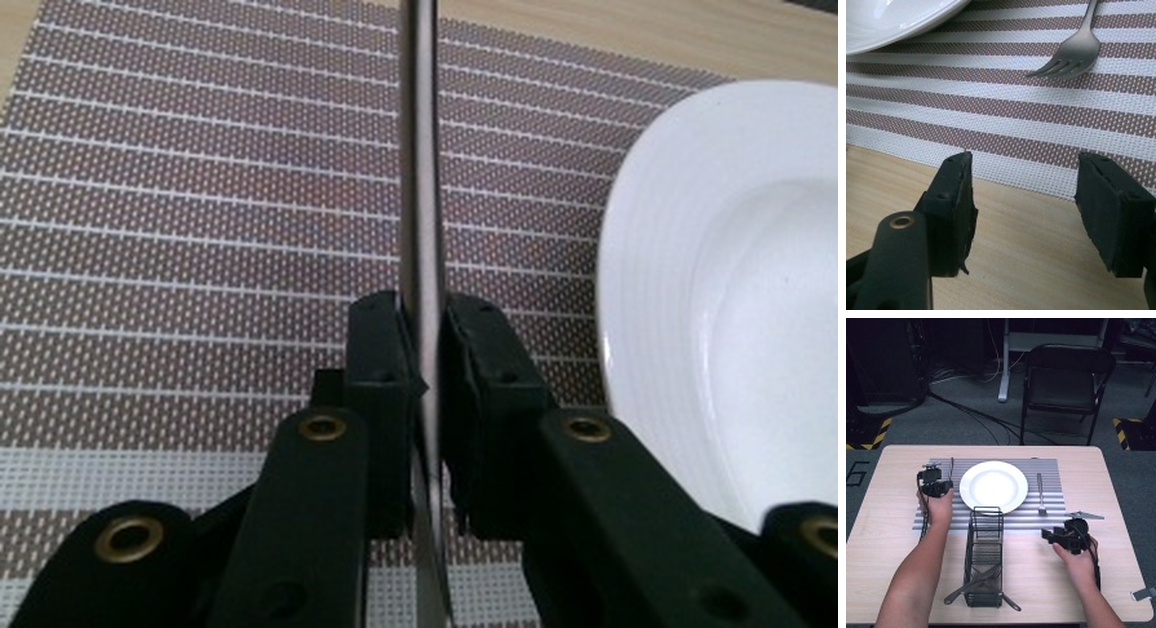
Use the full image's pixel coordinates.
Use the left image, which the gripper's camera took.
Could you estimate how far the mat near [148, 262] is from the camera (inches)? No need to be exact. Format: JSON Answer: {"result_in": 5}
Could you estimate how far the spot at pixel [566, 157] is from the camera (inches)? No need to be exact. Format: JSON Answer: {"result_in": 7}
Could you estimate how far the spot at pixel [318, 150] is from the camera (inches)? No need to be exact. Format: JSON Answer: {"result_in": 6}
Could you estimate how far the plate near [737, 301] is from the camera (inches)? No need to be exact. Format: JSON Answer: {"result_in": 6}
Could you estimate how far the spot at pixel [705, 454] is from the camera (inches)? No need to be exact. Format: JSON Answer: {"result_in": 5}
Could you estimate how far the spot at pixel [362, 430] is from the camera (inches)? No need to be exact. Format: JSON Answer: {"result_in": 3}
